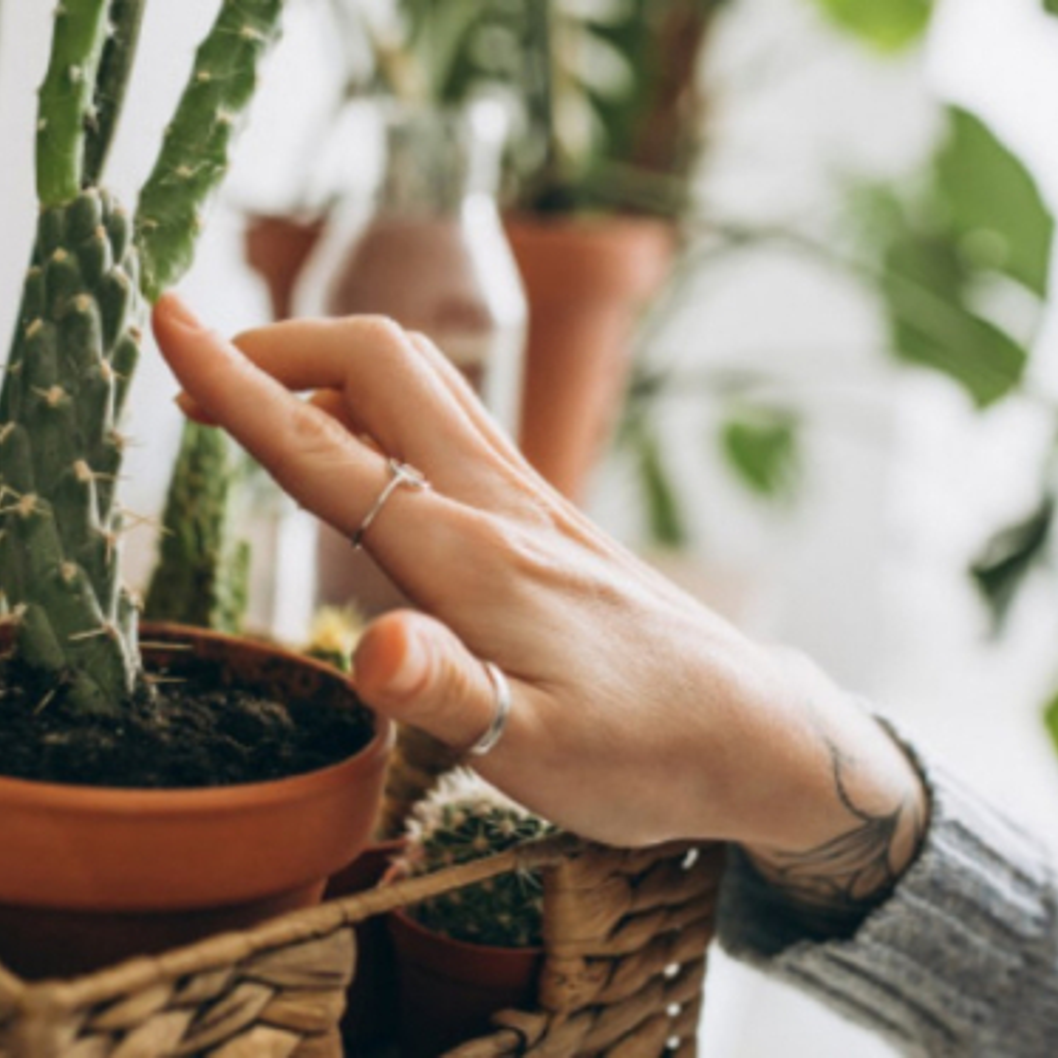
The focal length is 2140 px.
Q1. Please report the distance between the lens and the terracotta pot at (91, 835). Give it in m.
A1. Estimated at 0.457m.

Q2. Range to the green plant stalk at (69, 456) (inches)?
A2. That's 19.2in.

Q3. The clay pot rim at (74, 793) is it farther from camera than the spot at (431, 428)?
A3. no

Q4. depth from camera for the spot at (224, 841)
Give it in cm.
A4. Roughly 46.6cm from the viewpoint.

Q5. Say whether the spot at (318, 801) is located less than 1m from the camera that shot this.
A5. yes

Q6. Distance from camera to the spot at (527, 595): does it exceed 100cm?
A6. no

